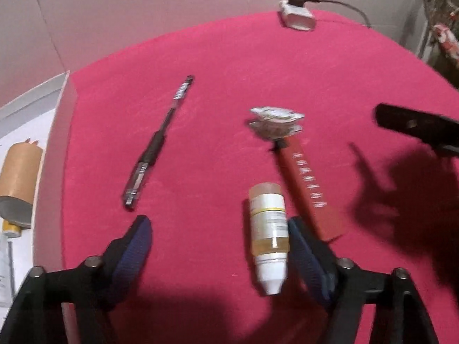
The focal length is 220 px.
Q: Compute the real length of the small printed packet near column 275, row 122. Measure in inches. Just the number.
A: 2
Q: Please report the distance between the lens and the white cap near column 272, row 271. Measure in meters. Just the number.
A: 0.09
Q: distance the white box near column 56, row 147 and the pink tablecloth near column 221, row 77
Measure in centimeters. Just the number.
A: 18
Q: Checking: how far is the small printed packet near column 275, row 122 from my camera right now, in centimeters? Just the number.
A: 15
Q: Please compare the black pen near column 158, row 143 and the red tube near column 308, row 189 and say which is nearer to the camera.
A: red tube
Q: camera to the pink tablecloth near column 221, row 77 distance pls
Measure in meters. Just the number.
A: 0.22
